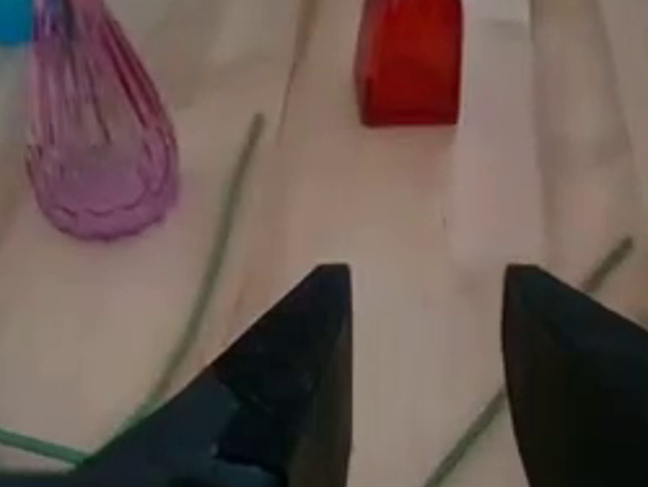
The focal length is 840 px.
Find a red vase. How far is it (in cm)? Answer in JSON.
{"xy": [408, 73], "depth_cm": 42.5}
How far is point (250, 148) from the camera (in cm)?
42.8
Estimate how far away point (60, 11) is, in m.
0.321
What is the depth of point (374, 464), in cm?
31.1
